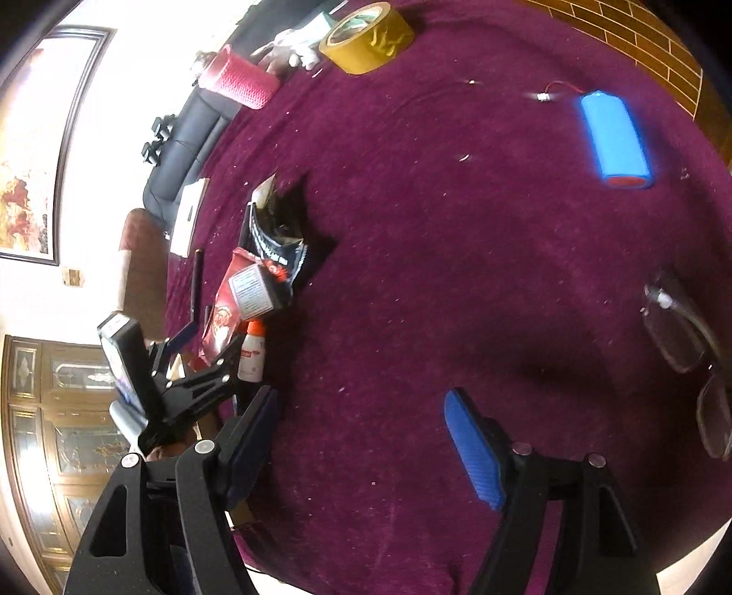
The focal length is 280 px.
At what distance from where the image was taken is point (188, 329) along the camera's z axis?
31.5cm

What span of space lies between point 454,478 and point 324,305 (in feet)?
0.557

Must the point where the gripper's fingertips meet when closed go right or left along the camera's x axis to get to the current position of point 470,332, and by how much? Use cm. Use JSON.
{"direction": "right", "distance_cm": 6.5}

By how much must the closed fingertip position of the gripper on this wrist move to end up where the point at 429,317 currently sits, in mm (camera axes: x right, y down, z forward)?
(43, -34, 49)

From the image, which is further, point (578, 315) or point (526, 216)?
point (526, 216)

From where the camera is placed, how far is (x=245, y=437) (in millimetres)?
83

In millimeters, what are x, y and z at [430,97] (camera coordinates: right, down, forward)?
(60, -187, 183)

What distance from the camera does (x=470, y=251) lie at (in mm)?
163

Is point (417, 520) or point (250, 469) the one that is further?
point (417, 520)

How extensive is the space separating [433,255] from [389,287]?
39 mm

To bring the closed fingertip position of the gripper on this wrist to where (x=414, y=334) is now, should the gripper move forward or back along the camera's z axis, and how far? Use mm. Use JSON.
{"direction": "forward", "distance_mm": 54}

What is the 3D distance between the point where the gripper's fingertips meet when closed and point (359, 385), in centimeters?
8.1

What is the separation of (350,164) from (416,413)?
0.715ft

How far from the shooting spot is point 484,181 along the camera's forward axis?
15.7 cm

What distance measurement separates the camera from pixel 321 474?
8.89 inches

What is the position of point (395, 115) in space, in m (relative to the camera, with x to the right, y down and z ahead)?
(0.031, -0.179, 0.206)

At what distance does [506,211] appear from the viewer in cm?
14.8

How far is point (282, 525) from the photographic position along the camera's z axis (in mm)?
263

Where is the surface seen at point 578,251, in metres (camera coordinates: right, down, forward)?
(0.121, -0.035, 0.119)

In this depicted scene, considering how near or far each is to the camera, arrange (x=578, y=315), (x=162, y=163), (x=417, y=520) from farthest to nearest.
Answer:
(x=162, y=163), (x=417, y=520), (x=578, y=315)

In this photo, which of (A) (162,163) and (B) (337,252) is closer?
(B) (337,252)

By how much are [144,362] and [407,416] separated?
216 mm

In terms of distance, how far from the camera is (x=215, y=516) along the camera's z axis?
1.87 inches

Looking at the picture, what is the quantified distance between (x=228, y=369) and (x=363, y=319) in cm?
14.7

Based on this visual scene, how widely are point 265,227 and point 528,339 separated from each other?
0.743 ft

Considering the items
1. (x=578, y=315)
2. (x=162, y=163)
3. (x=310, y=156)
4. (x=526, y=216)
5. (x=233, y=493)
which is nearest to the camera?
(x=233, y=493)

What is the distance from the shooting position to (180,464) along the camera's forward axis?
6.1 centimetres
